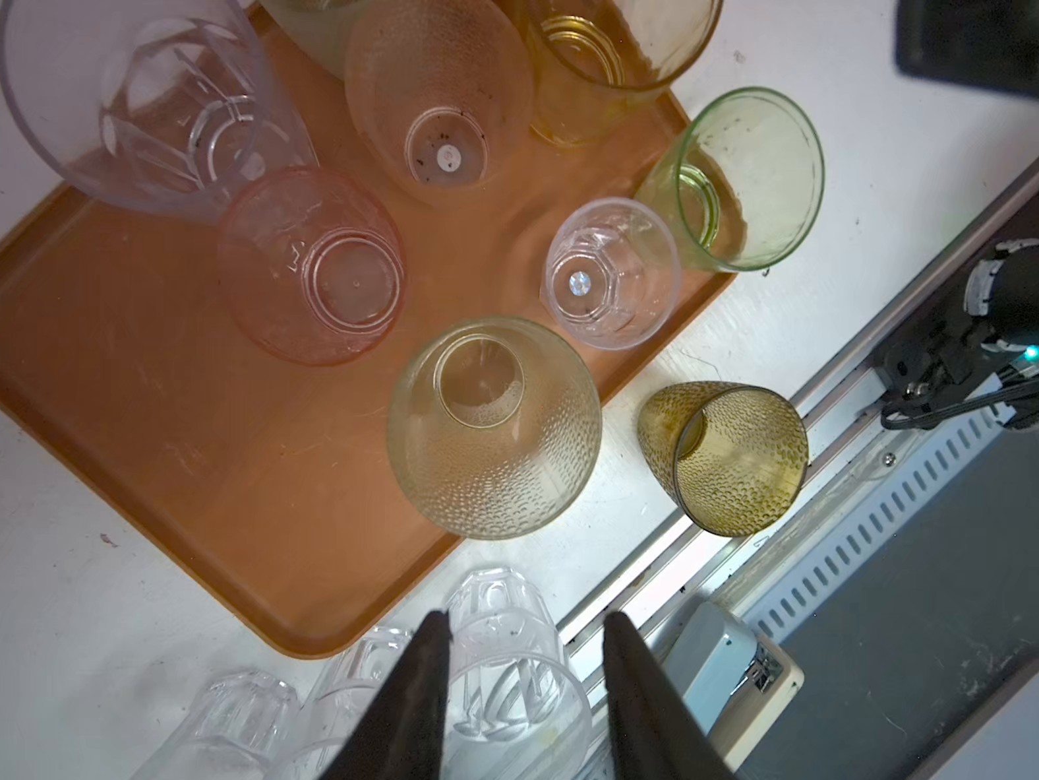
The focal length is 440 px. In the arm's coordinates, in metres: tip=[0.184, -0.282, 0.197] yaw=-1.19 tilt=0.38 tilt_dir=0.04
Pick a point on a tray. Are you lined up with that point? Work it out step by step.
Tray: pixel (225, 443)
Going straight down, the gripper lands at: (494, 514)
Gap right in the picture ~ -0.146 m
Gap up in the picture ~ 0.006 m
Picture right, in the arm's axes = (cos(yaw), sin(yaw)) = (cos(-1.19), sin(-1.19)) = (0.372, -0.928)
Picture up, in the arm's axes = (-sin(yaw), cos(yaw)) = (0.928, 0.372)
Move = gap right * picture right + gap up * picture up = -0.146 * (0.372, -0.928) + 0.006 * (0.928, 0.372) = (-0.049, 0.138) m
Target = tip + move = (0.184, -0.282) + (-0.049, 0.138) = (0.135, -0.144) m
Length of the move = sqrt((-0.049)**2 + 0.138**2) = 0.146 m
Lined up (within 0.02 m)? 0.146 >= 0.02, so no
